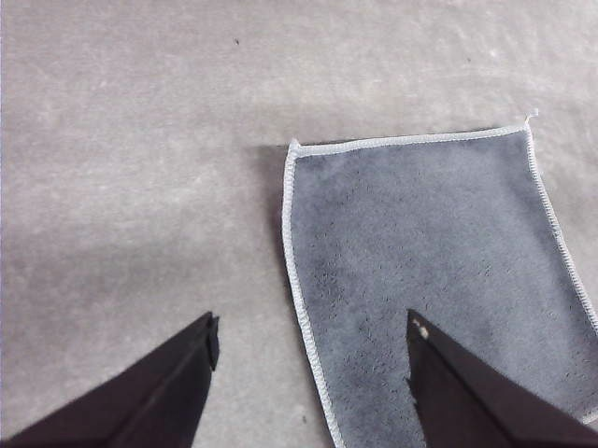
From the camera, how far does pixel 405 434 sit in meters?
0.241

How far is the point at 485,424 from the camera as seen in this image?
79mm

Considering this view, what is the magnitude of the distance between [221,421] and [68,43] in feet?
0.743

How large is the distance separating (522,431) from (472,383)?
16 millimetres

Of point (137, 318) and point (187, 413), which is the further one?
point (137, 318)

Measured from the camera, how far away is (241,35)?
30.0 centimetres

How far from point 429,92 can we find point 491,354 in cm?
21.5

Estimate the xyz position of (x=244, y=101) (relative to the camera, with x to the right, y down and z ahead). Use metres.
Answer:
(-0.044, -0.081, 0.283)

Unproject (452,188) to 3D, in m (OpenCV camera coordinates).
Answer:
(0.112, -0.028, 0.337)

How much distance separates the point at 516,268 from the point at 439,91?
0.162 m

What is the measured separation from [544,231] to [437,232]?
0.119 m

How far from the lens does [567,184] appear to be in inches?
16.00

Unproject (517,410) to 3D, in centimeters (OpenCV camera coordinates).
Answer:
(3.7, 3.4, 7.7)

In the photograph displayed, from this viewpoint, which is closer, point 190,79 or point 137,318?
point 137,318

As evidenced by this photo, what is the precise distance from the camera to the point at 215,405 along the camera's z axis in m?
0.215

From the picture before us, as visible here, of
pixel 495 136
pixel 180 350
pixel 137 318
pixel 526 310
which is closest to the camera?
pixel 180 350

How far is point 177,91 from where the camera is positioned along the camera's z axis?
265 mm

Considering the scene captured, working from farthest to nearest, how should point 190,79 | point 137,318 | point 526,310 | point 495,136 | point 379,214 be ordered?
point 495,136 > point 526,310 > point 379,214 > point 190,79 > point 137,318

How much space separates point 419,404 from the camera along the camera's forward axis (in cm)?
11.2

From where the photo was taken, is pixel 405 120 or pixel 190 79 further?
pixel 405 120

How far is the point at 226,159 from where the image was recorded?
263 millimetres

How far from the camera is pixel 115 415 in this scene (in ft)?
0.243

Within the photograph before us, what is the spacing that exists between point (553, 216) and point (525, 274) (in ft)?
0.249
